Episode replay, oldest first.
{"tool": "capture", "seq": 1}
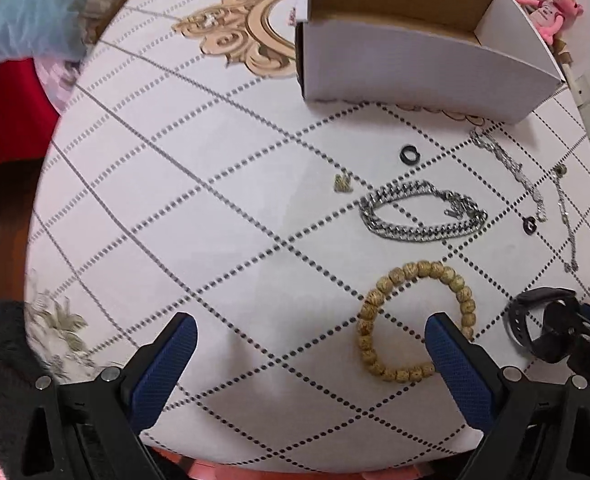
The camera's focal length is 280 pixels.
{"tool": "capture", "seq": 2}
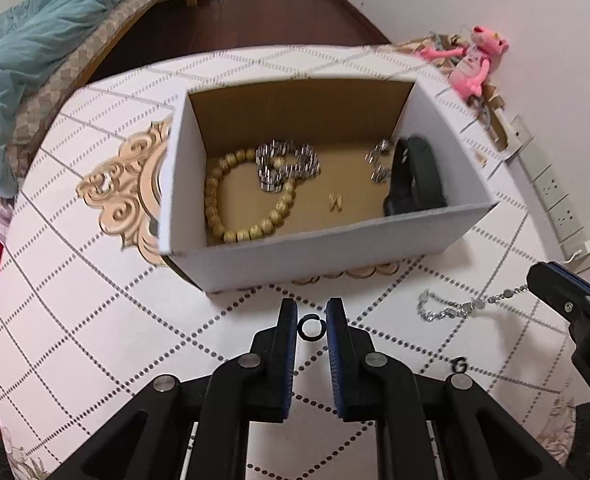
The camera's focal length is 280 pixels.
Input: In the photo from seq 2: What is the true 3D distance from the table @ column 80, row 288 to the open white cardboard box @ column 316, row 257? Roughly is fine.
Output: 182 millimeters
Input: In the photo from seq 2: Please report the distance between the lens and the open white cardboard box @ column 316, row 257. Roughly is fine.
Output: 147 millimeters
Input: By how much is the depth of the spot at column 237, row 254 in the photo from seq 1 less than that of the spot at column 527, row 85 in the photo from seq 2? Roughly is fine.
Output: 284 millimeters
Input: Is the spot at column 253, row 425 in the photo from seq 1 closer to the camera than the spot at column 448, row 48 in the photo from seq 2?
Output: yep
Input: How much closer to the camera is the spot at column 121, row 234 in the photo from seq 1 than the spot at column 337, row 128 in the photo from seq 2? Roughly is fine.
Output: 51 millimeters
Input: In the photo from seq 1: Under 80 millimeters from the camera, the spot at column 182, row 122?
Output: nope
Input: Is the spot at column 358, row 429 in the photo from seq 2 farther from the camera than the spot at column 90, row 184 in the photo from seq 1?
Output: nope
